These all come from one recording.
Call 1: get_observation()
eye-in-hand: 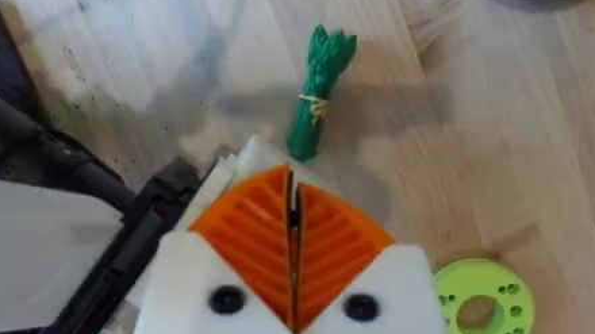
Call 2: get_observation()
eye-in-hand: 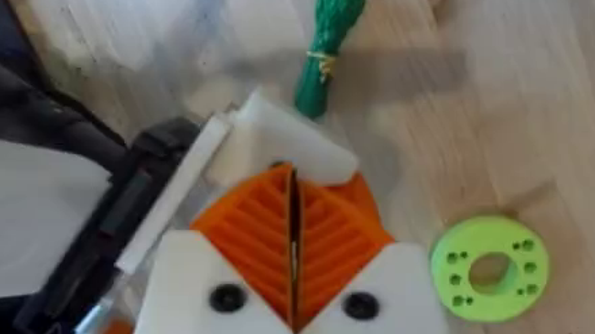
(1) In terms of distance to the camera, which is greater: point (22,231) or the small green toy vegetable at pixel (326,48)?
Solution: small green toy vegetable at pixel (326,48)
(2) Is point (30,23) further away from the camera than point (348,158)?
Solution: yes
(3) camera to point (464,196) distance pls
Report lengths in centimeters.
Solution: 40
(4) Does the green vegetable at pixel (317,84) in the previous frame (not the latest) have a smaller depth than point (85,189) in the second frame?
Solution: no
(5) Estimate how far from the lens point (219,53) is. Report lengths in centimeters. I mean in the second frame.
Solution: 38
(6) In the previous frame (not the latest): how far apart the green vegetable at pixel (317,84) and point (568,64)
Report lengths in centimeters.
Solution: 20
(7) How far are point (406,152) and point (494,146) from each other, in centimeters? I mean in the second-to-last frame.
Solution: 7
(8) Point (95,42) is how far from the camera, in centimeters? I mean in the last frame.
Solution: 38
